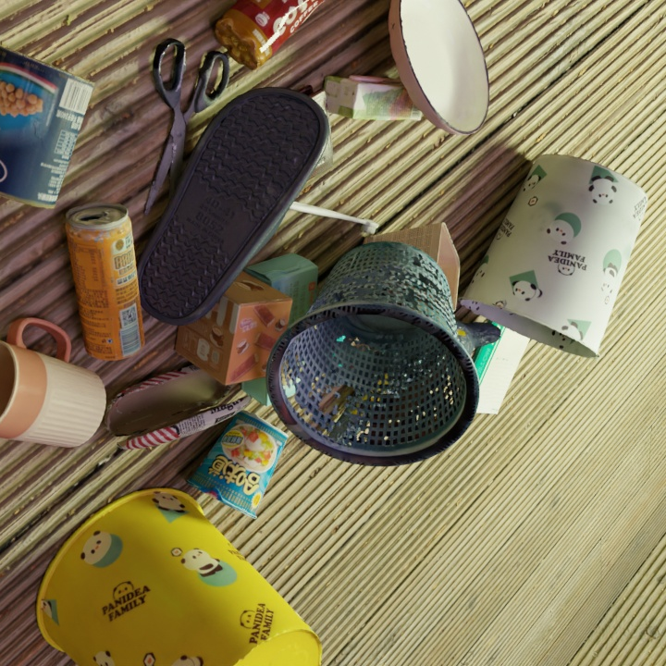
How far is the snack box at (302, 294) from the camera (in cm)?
101.7
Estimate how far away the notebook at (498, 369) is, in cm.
149.6
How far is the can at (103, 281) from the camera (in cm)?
80.8
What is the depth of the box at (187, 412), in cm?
93.8
